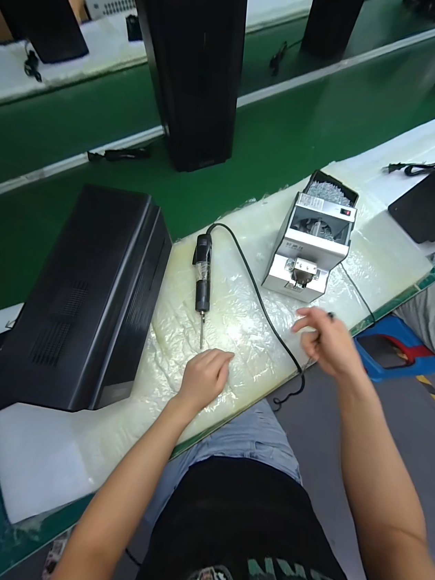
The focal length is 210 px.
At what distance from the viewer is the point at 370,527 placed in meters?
0.299

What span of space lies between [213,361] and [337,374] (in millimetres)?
217

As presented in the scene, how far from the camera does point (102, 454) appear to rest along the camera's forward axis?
1.350ft

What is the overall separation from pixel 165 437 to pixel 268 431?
0.906 feet

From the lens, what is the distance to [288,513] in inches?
13.66

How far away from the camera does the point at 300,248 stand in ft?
1.392

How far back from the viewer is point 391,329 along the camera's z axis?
88.3cm

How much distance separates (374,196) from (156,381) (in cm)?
78.0

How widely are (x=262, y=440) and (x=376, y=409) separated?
0.280 meters

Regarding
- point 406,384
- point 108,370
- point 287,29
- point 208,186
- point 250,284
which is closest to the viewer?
point 108,370

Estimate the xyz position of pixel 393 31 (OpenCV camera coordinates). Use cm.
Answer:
(101.1, -148.3, 121.5)

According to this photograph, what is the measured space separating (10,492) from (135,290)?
450 millimetres

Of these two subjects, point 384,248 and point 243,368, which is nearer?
point 243,368

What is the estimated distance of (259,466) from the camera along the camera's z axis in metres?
0.411

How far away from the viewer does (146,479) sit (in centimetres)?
35.0

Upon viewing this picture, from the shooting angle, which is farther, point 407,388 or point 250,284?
point 407,388

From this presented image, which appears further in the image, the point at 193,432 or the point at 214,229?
the point at 214,229

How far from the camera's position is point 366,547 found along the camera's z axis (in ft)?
0.967

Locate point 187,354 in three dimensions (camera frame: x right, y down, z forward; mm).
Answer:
(-69, 146, 479)

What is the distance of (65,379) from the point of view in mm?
278

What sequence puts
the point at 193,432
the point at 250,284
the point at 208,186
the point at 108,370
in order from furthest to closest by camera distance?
the point at 208,186, the point at 250,284, the point at 193,432, the point at 108,370

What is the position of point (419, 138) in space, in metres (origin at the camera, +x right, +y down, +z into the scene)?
(0.730, -0.548, 0.765)

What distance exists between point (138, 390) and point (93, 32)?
147.2cm
